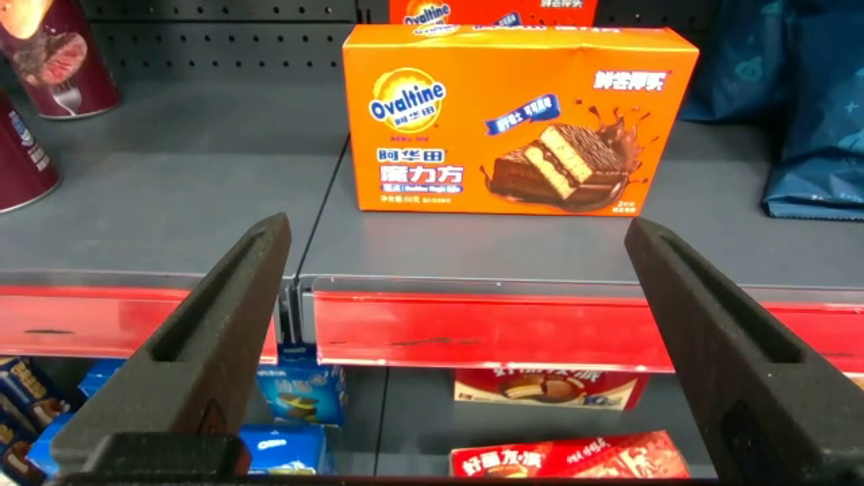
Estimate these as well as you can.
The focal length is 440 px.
the orange box seen at (x=510, y=116) width estimate - 0.104m.
the orange box seen at (x=510, y=116) long side - 0.174m.
